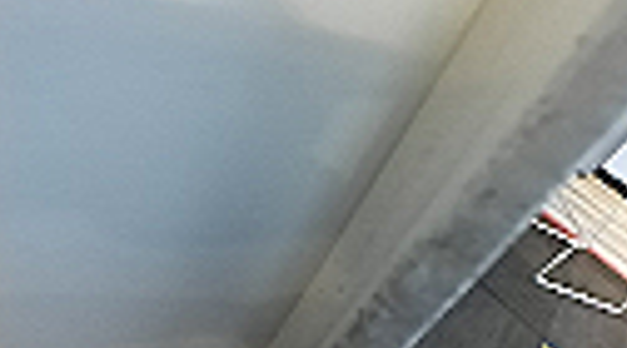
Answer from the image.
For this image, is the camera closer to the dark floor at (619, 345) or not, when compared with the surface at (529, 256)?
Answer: yes
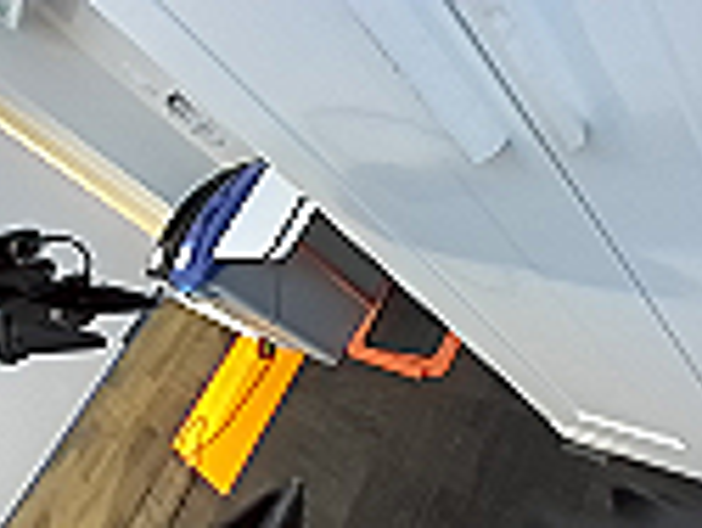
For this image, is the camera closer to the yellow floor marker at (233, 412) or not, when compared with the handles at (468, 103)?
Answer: no
